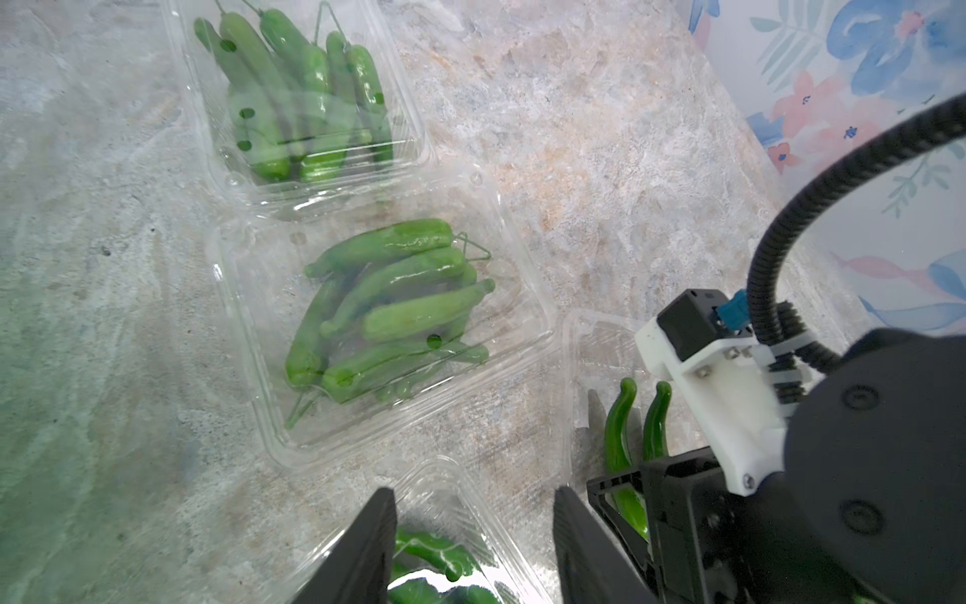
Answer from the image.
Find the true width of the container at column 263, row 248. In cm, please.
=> The container at column 263, row 248: about 21.4 centimeters.
